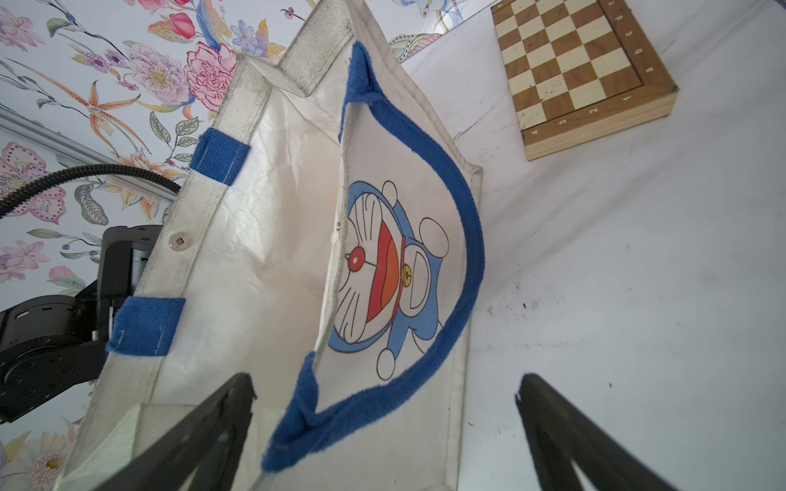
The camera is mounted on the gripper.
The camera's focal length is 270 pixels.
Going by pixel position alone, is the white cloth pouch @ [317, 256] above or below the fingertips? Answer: Above
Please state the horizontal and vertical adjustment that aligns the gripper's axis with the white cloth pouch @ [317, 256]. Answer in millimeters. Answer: Left: 81 mm, down: 79 mm
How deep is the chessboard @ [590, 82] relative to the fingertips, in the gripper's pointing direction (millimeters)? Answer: ~252 mm
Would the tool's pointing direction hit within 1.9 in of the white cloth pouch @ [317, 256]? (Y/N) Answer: N
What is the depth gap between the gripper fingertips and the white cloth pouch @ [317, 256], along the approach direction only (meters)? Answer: ~0.219 m
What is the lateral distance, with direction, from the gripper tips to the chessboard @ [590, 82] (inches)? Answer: Right: 8.2 in
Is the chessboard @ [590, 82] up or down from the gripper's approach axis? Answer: Up
